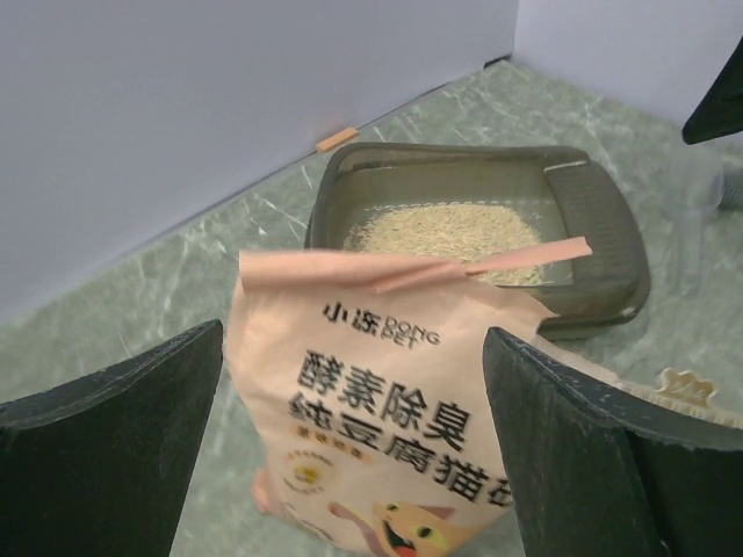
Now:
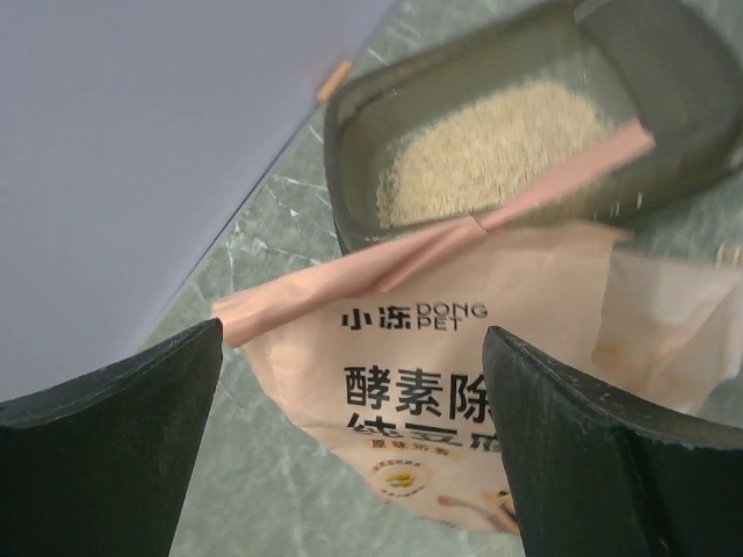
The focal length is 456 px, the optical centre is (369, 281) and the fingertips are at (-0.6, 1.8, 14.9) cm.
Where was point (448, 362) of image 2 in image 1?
[394, 372]
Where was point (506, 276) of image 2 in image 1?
[461, 318]
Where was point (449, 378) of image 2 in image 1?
[390, 385]
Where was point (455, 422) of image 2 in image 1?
[383, 423]
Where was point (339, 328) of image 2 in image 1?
[318, 315]
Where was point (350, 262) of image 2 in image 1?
[361, 259]
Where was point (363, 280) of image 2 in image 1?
[368, 275]
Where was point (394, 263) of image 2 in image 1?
[393, 272]
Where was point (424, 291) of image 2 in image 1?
[396, 308]
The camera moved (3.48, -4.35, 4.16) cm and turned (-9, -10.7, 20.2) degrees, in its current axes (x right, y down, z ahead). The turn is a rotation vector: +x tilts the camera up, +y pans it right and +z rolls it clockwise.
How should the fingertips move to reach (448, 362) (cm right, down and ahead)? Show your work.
Match in image 1: (394, 372)
Lens distortion: small
Without the rotation = (394, 372) rotated by (9, 10.7, -20.2) degrees = (497, 273)
Parallax in y = 273 - 362 = -89 px
Pixels from centre = 273 - 281 = -8 px
Depth = (focal length * move down - pixels from centre * move ahead) / parallax = (456 * (-4.35) - (-8) * 4.16) / (-89) = (-1983.6 - (-33.28)) / (-89) = -1950.32 / (-89) = 21.9 cm
Right of the camera = (x - centre x) * depth / focal length = (448 - 369) * 21.9 / 456 = 3.8 cm
Down from the camera = (y - centre y) * depth / focal length = (362 - 281) * 21.9 / 456 = 3.9 cm
From the fingertips = (right, down, depth) - fingertips = (3.8, 3.9, 21.9) - (-0.6, 1.8, 14.9) = (4.4, 2.1, 7.0) cm
Is that point where the fingertips would close? no
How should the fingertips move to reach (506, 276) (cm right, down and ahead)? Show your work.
Match in image 1: (461, 318)
Lens distortion: small
Without the rotation = (461, 318) rotated by (9, 10.7, -20.2) degrees = (548, 196)
Parallax in y = 196 - 276 = -80 px
Pixels from centre = 196 - 281 = -85 px
Depth = (focal length * move down - pixels from centre * move ahead) / parallax = (456 * (-4.35) - (-85) * 4.16) / (-80) = (-1983.6 - (-353.6)) / (-80) = -1630 / (-80) = 20.4 cm
Right of the camera = (x - centre x) * depth / focal length = (506 - 369) * 20.4 / 456 = 6.1 cm
Down from the camera = (y - centre y) * depth / focal length = (276 - 281) * 20.4 / 456 = -0.2 cm
From the fingertips = (right, down, depth) - fingertips = (6.1, -0.2, 20.4) - (-0.6, 1.8, 14.9) = (6.7, -2.0, 5.5) cm
Is that point where the fingertips would close? no
